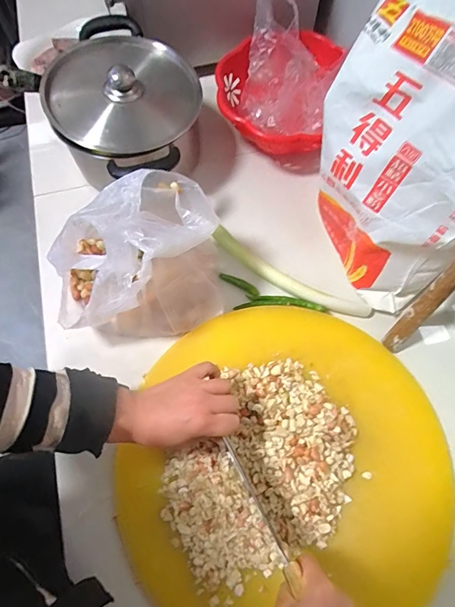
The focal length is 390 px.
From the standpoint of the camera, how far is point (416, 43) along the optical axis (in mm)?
404

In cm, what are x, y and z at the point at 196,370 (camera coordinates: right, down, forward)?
(-3.6, 7.8, 44.7)

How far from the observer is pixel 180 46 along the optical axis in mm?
782

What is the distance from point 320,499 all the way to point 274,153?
531 mm

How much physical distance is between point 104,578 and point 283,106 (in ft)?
2.589

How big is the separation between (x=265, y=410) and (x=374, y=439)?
150 mm

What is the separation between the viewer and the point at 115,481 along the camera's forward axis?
19.95 inches

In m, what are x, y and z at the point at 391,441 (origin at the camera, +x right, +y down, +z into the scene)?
(0.213, 0.180, 0.502)

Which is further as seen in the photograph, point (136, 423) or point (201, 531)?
point (201, 531)

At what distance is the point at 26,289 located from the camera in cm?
155.5

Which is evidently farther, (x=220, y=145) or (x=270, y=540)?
(x=220, y=145)

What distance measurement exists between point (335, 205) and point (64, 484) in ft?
1.753

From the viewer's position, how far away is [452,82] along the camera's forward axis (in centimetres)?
38.5

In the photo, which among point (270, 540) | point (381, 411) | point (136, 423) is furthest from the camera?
point (381, 411)

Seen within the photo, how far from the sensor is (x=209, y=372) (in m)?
0.453

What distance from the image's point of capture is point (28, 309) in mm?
1553

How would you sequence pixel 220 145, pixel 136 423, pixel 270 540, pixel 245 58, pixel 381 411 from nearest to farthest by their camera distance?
pixel 136 423, pixel 270 540, pixel 381 411, pixel 245 58, pixel 220 145

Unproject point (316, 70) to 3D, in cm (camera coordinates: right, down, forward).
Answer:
(16.0, -42.1, 69.7)

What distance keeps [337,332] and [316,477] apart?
199 mm

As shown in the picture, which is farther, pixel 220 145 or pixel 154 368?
pixel 220 145

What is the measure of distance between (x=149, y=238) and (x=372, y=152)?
11.02 inches

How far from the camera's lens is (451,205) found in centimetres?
42.9

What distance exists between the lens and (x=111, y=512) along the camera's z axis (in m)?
0.491
